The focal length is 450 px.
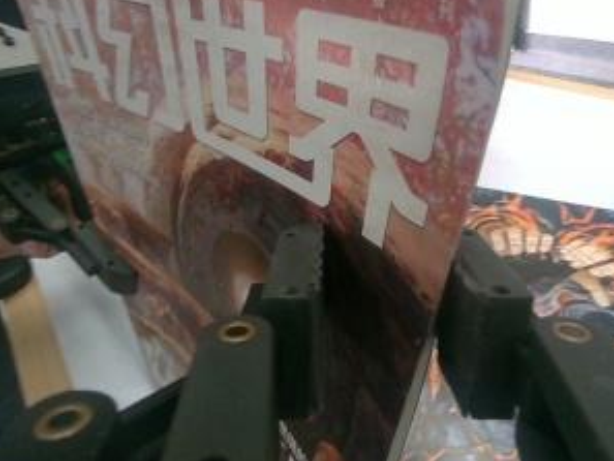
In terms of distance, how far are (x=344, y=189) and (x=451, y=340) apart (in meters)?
0.035

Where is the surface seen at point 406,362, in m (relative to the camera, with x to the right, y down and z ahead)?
(0.020, 0.026, 0.087)

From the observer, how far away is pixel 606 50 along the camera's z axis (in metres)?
1.582

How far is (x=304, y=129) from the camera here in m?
0.092

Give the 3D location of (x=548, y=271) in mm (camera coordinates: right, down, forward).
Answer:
(144, 25, 257)

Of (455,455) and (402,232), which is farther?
(455,455)

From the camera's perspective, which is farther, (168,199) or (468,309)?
(168,199)

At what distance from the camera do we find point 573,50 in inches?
66.11

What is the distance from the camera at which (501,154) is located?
0.389 m

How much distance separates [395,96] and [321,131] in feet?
0.065

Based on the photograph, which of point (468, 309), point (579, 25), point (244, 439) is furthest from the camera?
point (579, 25)

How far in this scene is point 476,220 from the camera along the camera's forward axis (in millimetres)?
305

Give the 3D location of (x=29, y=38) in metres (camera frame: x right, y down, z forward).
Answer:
(-0.131, -0.091, 0.221)

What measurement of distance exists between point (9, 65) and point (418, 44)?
0.214 meters

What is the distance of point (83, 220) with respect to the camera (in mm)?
275

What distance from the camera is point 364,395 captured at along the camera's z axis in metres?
0.099

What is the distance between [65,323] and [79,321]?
0.014m

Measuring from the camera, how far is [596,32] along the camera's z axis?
5.202 feet

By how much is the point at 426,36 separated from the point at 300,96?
0.101 ft

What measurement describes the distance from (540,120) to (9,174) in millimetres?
416

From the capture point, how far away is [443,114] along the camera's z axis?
0.067 meters

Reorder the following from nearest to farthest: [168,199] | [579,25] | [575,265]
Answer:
1. [168,199]
2. [575,265]
3. [579,25]

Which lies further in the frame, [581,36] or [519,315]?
[581,36]
